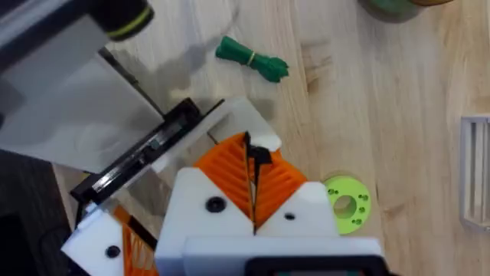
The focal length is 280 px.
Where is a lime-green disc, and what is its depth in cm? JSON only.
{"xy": [347, 191], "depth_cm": 41.6}
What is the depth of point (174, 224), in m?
0.127
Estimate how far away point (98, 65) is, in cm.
13.7
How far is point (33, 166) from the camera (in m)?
1.166
